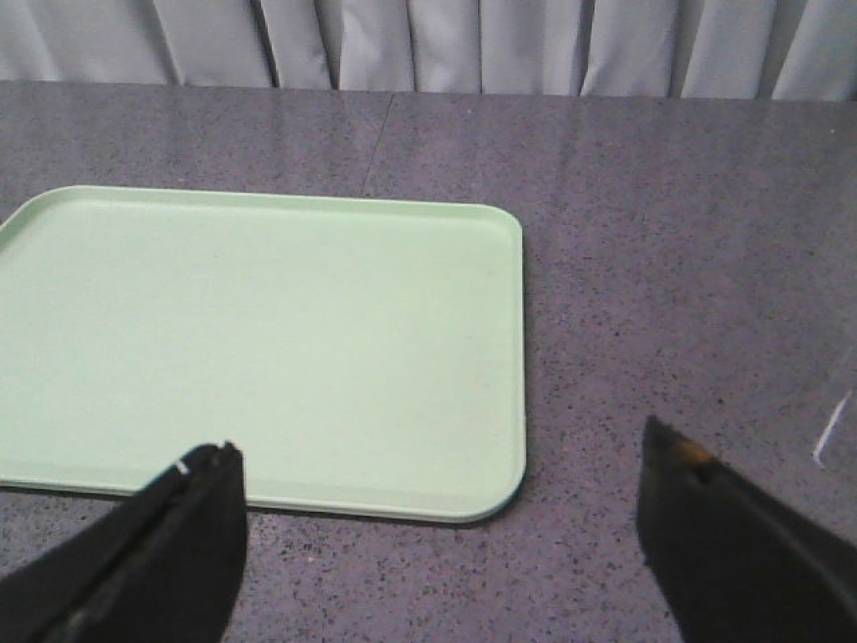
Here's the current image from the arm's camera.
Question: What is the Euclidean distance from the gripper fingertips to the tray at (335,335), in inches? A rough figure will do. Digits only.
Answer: 11

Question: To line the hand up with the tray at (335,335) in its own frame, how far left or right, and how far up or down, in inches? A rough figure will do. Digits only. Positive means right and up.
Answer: [-2, -3]

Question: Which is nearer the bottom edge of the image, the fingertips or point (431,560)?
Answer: point (431,560)

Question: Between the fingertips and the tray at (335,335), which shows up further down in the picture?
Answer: the fingertips

